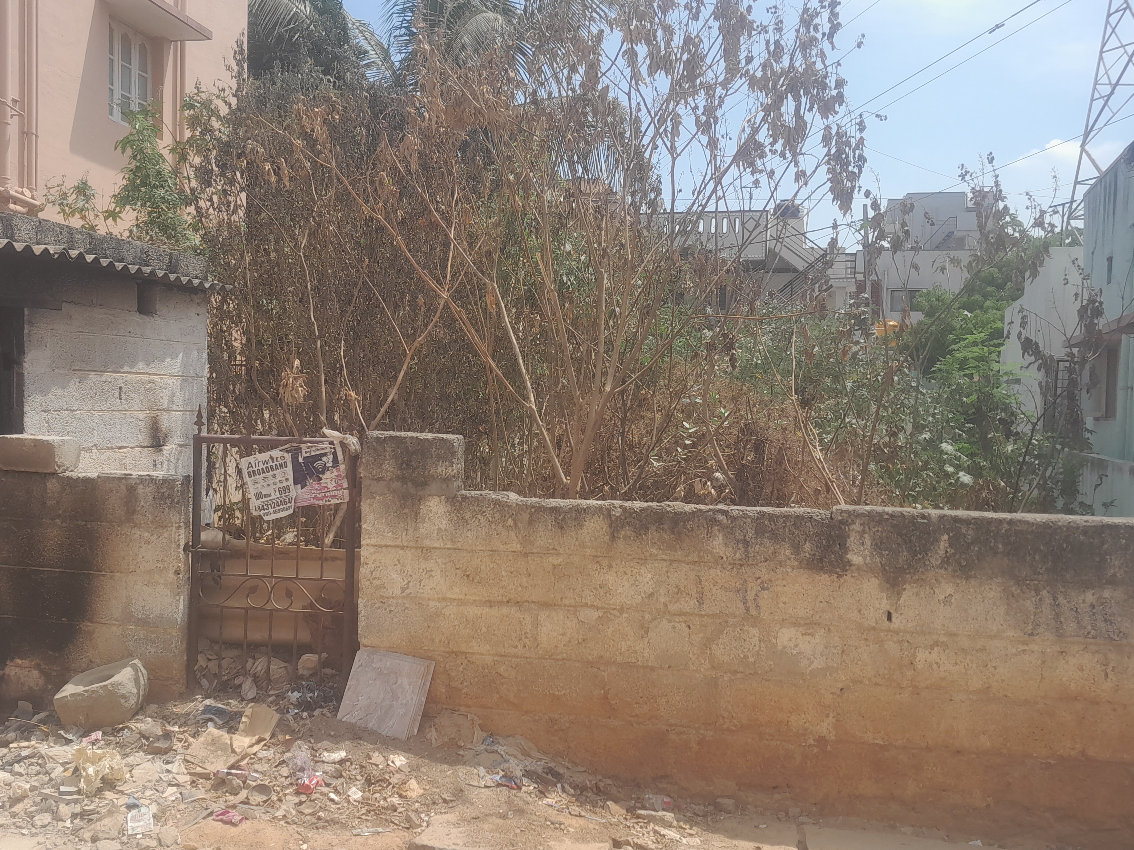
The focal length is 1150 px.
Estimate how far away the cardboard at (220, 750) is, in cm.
450.2
